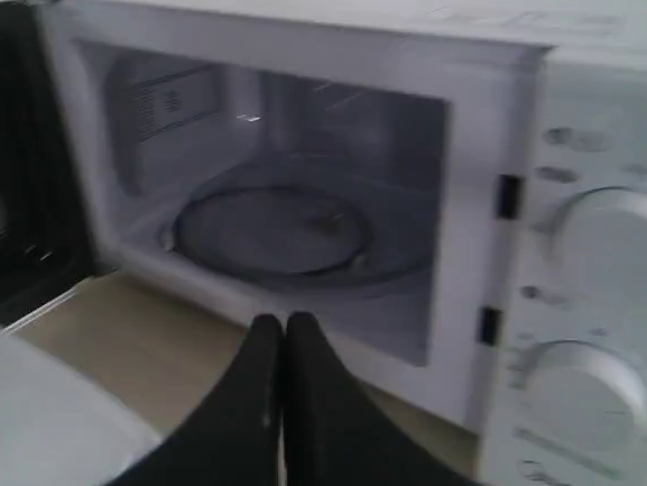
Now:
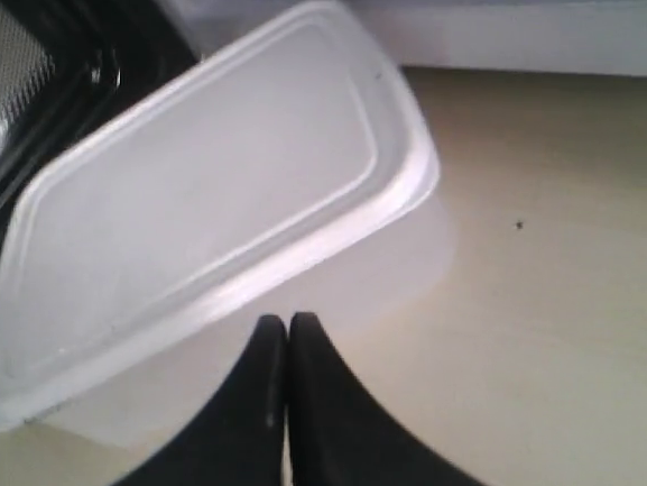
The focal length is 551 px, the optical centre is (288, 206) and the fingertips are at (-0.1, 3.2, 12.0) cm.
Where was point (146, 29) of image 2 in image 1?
[75, 235]
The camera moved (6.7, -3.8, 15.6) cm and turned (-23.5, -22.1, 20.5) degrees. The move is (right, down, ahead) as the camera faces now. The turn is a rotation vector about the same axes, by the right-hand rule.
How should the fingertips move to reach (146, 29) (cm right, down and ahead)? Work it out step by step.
Same point in image 1: (75, 235)
Lens distortion: small
With the camera's turn undone = (75, 235) rotated by (23.5, 22.1, -20.5) degrees = (274, 44)
Shift in x = 274 - 146 = 128 px
Pixels from centre = 274 - 288 = -14 px
Depth = (focal length * move right - pixels from centre * move ahead) / shift = (551 * 6.7 - (-14) * 15.6) / 128 = (3691.7 - (-218.4)) / 128 = 3910.1 / 128 = 30.5 cm
Right of the camera = (x - centre x) * depth / focal length = (146 - 288) * 30.5 / 551 = -7.9 cm
Down from the camera = (y - centre y) * depth / focal length = (29 - 206) * 30.5 / 551 = -9.8 cm
From the fingertips = (right, down, depth) - fingertips = (-7.9, -9.8, 30.5) - (-0.1, 3.2, 12.0) = (-7.8, -13.0, 18.5) cm
Between the fingers? no
